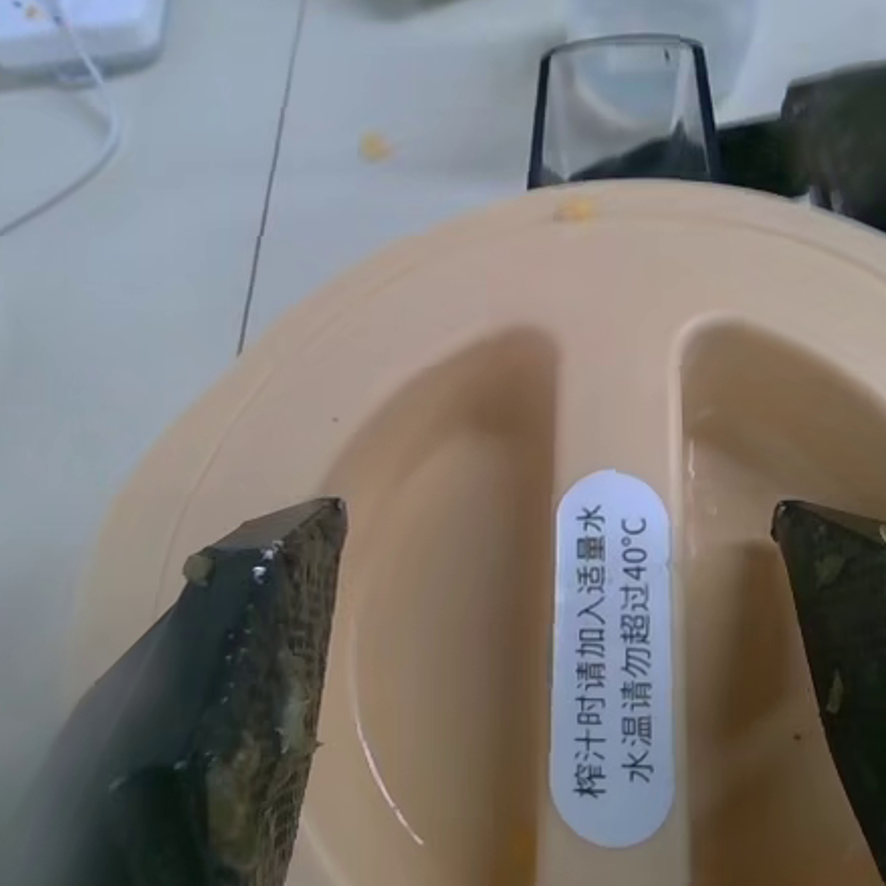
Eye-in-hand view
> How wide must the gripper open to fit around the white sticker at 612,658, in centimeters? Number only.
1.3
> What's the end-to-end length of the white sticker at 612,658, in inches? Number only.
1.7
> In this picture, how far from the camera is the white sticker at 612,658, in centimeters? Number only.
8.7
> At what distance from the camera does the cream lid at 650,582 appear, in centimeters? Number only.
9.0
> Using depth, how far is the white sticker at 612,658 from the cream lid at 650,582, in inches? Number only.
0.4
